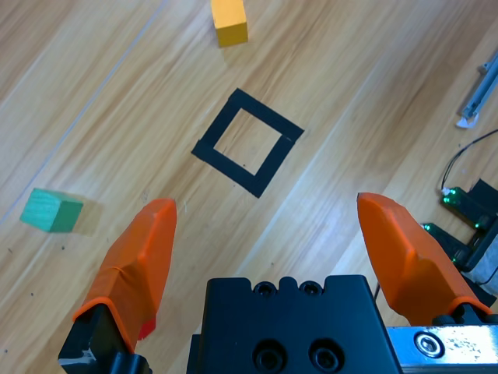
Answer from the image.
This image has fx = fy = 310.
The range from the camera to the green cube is 13.5 inches.
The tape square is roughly 4.0 inches across.
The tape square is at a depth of 15.3 inches.
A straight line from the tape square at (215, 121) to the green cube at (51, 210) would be 8.5 inches long.
